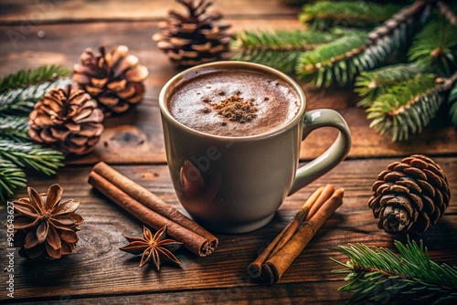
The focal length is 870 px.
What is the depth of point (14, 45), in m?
0.669
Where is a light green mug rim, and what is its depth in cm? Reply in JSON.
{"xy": [232, 66], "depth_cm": 52.7}
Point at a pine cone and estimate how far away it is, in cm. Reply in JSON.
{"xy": [409, 195], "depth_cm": 49.1}
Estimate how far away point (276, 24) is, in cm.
71.3
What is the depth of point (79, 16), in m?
0.711
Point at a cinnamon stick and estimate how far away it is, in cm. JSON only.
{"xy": [151, 210], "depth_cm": 51.7}
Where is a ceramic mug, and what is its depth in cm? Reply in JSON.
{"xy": [243, 160], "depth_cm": 46.8}
